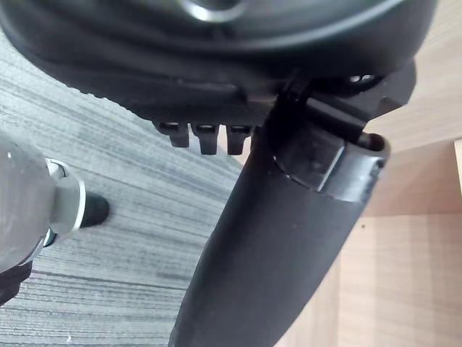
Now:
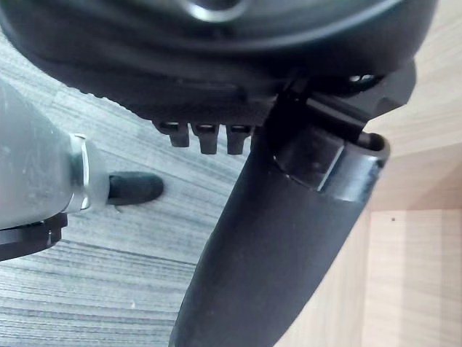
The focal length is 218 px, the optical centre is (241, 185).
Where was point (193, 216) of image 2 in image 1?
[147, 228]
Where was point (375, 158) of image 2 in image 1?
on the gripper
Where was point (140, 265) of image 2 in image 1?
[78, 290]
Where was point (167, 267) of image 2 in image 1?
[114, 291]
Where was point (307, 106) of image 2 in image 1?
on the gripper
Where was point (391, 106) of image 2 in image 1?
on the gripper
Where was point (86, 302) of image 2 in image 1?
[8, 337]
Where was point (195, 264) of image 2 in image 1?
[149, 285]
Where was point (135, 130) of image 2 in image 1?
[76, 129]
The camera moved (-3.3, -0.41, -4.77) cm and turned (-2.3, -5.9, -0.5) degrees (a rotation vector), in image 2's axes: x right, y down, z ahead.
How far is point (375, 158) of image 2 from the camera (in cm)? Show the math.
Match in image 1: it moves with the camera, so can't triangulate
Depth by eye ≈ 4.6 cm
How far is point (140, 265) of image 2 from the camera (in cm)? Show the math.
Match in image 1: (78, 290)
Lens distortion: small
Without the rotation = (78, 290) rotated by (2.3, 5.9, 0.5) degrees = (112, 272)
Disparity in x = 112 - 140 = -28 px
Pixels from centre = 112 - 241 = -129 px
Depth = (focal length * move right - pixels from centre * move ahead) / disparity = (218 * (-3.3) - (-129) * (-4.77)) / (-28) = (-719.4 - 615.33) / (-28) = -1334.73 / (-28) = 47.7 cm
